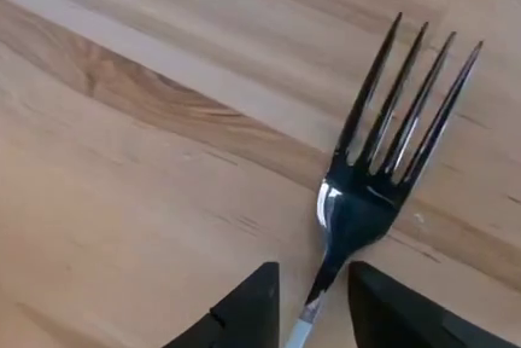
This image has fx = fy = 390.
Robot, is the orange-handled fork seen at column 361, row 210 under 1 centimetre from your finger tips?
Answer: Nope.
